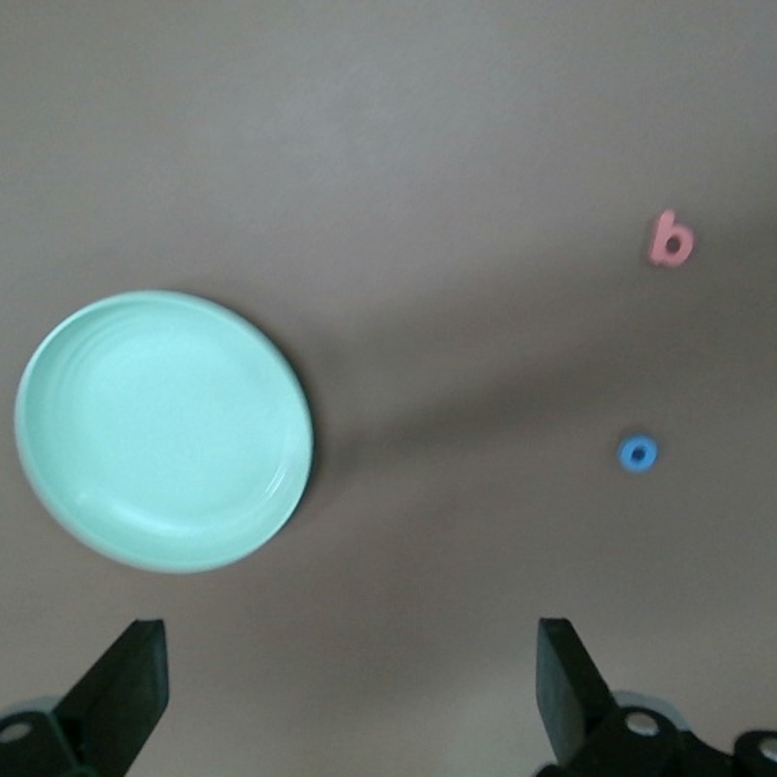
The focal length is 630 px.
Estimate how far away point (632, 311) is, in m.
0.419
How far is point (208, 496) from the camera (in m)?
0.452
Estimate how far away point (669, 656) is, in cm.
49.7
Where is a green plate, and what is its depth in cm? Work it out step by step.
Position in the image: (164, 424)
Edges: (59, 325), (270, 536)
Apparent size = √((270 - 59)² + (536 - 325)²) = 298 px
Real size ≈ 19.6 cm
Depth = focal length · real size / apparent size = 630 · 19.6 / 298 = 41.4 cm
